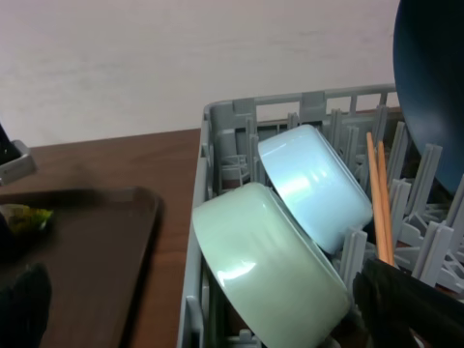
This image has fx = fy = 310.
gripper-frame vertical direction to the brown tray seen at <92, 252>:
down
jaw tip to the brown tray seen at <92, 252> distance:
11.3 in
